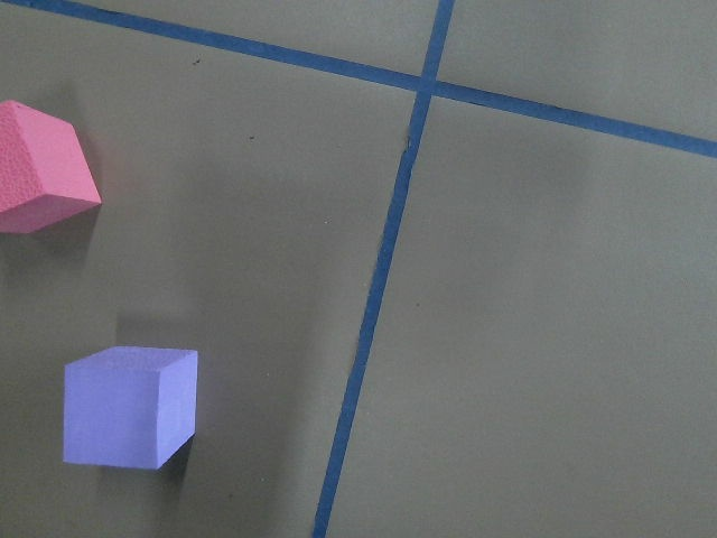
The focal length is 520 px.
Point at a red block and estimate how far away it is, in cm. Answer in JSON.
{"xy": [40, 169], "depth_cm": 30.9}
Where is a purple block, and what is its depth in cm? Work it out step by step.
Pixel: (130, 405)
Edge pixels: (63, 404), (195, 411)
Span in the image = √((195 − 63)² + (411 − 404)²) = 132 px
Actual span ≈ 8.3 cm
Depth = focal length × actual span ÷ span in the image = 520 × 8.3 ÷ 132 = 32.7 cm
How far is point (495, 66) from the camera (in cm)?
34.8
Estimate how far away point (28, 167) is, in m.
0.306
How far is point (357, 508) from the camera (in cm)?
36.4
